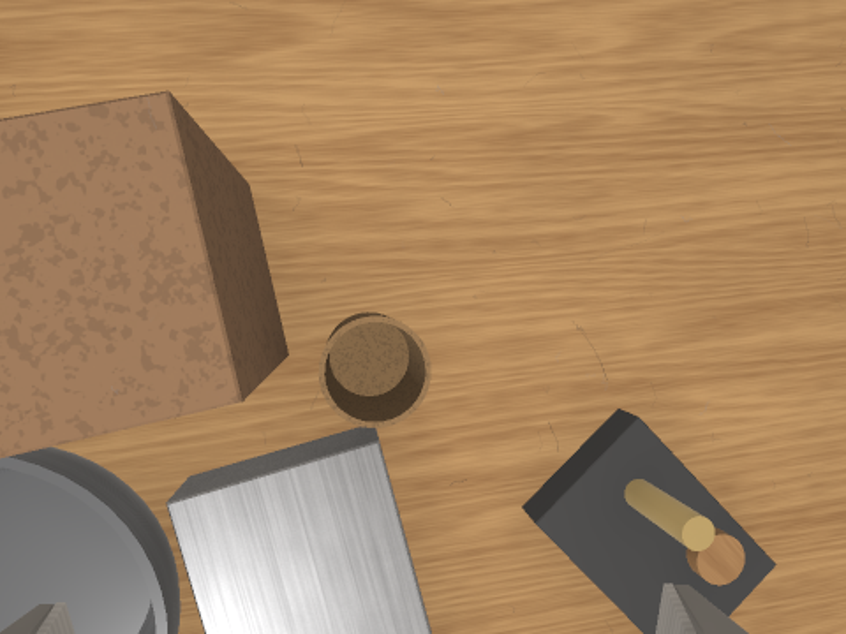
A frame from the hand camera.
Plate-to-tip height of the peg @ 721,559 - 0.9 cm
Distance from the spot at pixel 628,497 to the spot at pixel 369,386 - 12.2 cm
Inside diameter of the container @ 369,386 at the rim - 3.5 cm
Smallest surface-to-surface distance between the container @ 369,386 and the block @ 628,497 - 8.1 cm
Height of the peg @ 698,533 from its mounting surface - 4.9 cm
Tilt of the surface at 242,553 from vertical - 90°
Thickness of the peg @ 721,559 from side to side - 2.2 cm
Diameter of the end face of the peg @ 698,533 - 1.3 cm
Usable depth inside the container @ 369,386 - 5.9 cm
